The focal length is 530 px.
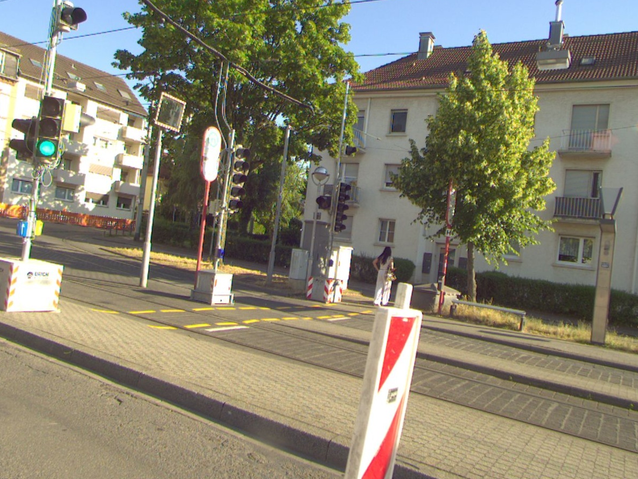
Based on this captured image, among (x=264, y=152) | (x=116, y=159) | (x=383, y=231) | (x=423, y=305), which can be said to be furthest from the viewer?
(x=116, y=159)

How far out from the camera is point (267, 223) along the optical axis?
142 feet

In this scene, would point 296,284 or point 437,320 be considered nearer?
point 437,320

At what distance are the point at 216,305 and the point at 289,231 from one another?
111 ft

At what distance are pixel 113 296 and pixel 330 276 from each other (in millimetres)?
8175

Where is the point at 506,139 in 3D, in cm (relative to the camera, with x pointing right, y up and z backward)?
(447, 229, -1268)

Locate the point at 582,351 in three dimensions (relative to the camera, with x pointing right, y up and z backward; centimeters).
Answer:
(561, -228, -1142)

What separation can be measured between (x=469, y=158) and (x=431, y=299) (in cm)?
392

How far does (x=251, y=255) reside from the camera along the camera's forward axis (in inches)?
1103

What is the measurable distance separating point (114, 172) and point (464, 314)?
48.1 metres

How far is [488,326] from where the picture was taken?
1380cm

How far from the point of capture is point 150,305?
10.1 meters

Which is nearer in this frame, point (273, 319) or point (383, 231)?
point (273, 319)

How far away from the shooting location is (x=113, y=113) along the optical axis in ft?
177

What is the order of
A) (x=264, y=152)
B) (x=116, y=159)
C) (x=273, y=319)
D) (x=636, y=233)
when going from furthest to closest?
(x=116, y=159) → (x=636, y=233) → (x=264, y=152) → (x=273, y=319)

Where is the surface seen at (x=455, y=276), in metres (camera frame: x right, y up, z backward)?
(5.84, -1.50, -22.88)

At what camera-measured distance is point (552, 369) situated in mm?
9517

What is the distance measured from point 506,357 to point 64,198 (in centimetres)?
4949

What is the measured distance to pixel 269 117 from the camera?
1970cm

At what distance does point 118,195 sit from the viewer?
2179 inches

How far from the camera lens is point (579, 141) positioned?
24.2 metres

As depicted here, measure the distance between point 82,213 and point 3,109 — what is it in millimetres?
11523

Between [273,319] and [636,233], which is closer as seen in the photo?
[273,319]
